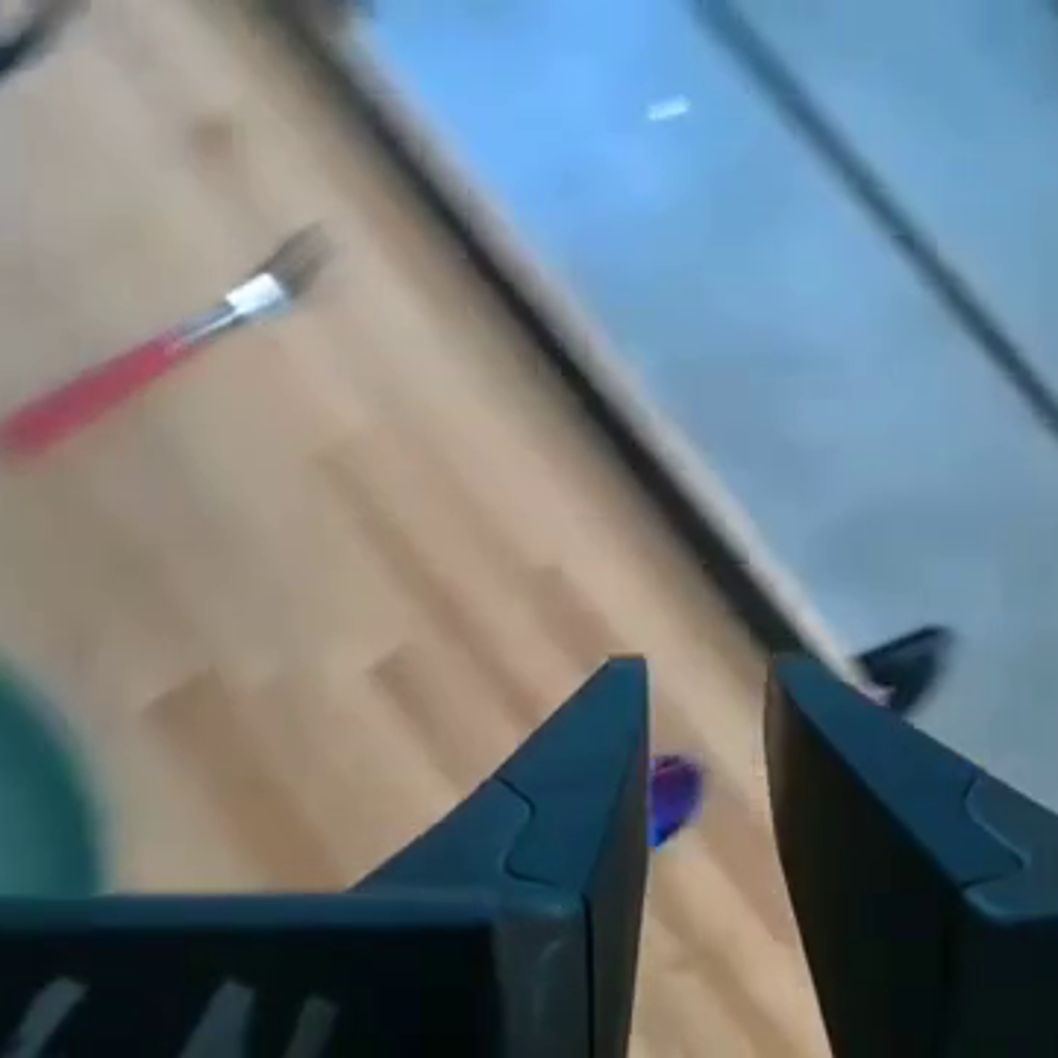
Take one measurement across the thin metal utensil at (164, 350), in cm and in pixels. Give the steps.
Physical span ≈ 20.7 cm
Endpoints: (1, 454), (327, 249)
Span in pixels = √((327 − 1)² + (454 − 249)²) = 385 px
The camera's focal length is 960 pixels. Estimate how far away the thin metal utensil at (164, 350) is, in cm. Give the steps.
Distance = focal length × physical span ÷ span in pixels = 960 × 20.7 ÷ 385 = 51.6 cm
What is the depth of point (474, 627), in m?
0.516
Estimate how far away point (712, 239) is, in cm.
190.1
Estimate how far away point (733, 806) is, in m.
0.529
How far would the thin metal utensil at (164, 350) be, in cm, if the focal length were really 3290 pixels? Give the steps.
Distance = focal length × physical span ÷ span in pixels = 3290 × 20.7 ÷ 385 = 176.9 cm
